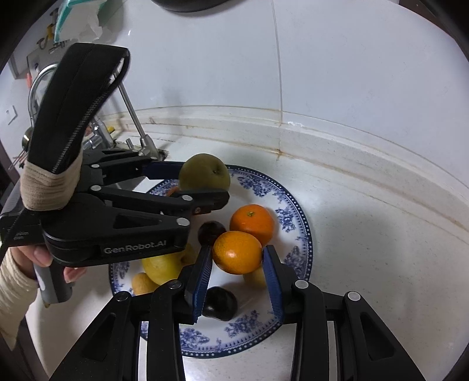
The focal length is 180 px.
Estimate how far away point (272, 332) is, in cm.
10.7
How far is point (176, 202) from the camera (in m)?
0.108
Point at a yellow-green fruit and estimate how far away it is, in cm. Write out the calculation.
Location: (204, 171)
Endpoints: (180, 171), (228, 171)
Apparent size = 228 - 180 = 48 px
Actual size: about 4.4 cm
Distance from the camera = focal length * actual size / apparent size = 180 * 4.4 / 48 = 16.5 cm
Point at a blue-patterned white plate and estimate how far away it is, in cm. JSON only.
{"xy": [212, 338], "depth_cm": 11.2}
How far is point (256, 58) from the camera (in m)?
0.177
